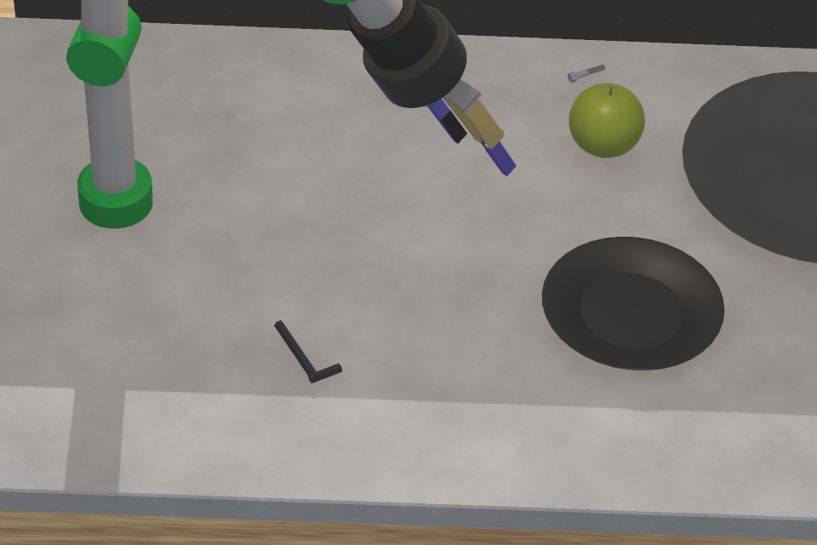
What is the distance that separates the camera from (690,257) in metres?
2.139

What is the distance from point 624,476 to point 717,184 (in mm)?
361

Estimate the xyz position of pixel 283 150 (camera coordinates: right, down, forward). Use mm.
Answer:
(-119, -116, 2239)

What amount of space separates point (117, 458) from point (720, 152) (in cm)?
66.5

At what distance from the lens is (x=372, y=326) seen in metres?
2.087

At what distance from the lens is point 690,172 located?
2.209 meters

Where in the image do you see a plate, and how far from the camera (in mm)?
(632, 303), 2112 mm

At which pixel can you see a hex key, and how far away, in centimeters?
[304,358], 204.7 centimeters

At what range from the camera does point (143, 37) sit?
7.691 ft

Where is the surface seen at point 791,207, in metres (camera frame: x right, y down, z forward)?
(0.359, -0.061, 2.205)

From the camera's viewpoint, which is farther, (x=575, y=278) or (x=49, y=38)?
(x=49, y=38)

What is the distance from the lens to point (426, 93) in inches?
75.20

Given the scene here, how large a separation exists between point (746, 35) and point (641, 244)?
69.0 cm

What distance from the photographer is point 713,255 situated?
2163 mm

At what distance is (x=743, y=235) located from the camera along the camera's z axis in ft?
7.062

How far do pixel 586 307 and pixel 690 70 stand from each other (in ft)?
1.155

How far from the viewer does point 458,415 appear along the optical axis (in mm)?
2019

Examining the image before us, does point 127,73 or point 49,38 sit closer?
point 127,73

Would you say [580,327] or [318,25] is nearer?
[580,327]
